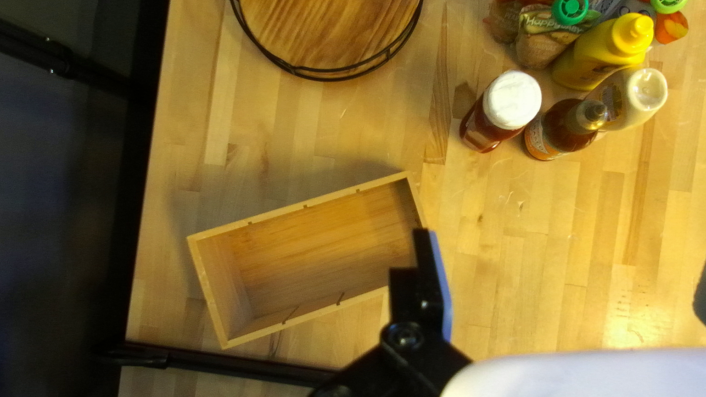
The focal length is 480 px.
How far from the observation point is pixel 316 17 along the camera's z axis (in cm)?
60.6

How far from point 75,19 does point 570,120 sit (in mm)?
686

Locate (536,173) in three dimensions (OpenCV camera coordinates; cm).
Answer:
(23.4, -3.2, 60.4)

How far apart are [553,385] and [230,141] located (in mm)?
604

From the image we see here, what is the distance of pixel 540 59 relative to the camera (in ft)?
1.875

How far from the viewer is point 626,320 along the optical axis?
1.937ft

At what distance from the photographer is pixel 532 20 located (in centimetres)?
50.6

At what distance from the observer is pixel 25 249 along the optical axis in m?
0.654

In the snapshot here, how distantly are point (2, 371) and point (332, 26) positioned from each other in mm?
606

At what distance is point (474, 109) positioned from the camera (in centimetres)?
53.4

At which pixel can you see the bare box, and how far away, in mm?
(311, 252), 615 mm

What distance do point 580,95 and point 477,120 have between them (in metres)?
0.179

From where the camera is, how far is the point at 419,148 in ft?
2.024

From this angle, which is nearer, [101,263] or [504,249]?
[504,249]

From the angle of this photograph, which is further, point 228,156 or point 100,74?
point 100,74

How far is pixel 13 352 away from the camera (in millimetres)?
644

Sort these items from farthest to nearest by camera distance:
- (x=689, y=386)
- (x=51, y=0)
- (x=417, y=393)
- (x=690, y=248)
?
(x=51, y=0)
(x=690, y=248)
(x=417, y=393)
(x=689, y=386)

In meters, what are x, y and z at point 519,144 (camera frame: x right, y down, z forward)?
(0.213, -0.069, 0.606)
